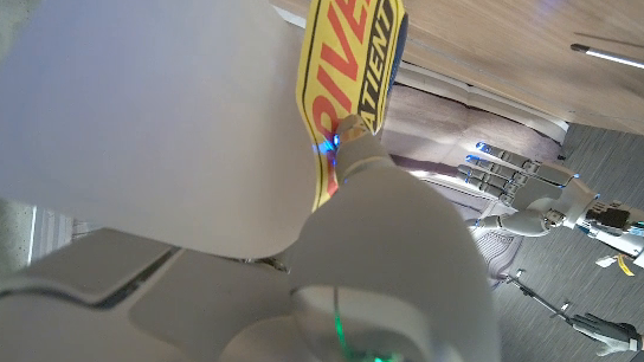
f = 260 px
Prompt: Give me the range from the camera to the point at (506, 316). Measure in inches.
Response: About 80.4 in

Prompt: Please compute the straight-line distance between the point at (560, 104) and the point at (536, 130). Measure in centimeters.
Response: About 23.0 cm

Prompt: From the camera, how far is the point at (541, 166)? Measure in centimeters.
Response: About 49.0 cm

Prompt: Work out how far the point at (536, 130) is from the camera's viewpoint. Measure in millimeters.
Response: About 891 mm

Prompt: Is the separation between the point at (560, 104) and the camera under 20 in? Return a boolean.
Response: False

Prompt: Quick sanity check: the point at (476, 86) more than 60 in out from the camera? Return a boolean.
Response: False

